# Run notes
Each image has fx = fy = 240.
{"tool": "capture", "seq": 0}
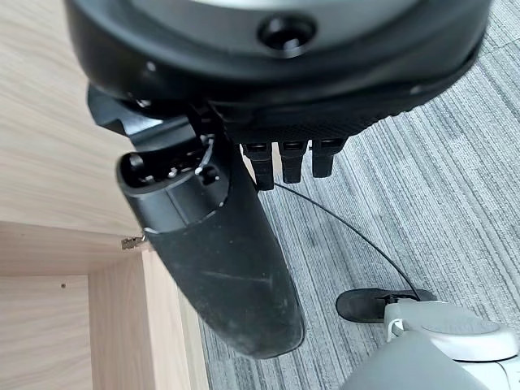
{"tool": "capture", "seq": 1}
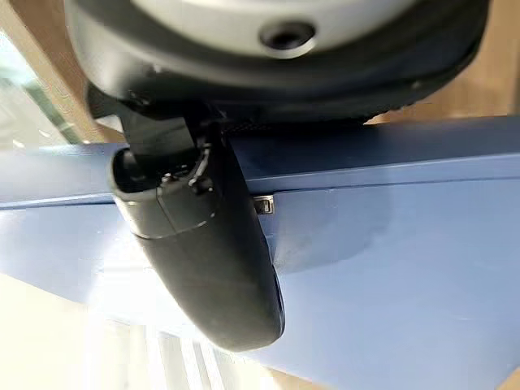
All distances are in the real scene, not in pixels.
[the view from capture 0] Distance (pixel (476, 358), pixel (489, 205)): 41.7 cm
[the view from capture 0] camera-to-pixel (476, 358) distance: 19.2 cm
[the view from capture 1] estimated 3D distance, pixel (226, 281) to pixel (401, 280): 8.7 cm
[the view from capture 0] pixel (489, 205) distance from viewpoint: 47.9 cm
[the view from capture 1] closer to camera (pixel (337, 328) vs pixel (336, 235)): pixel (336, 235)
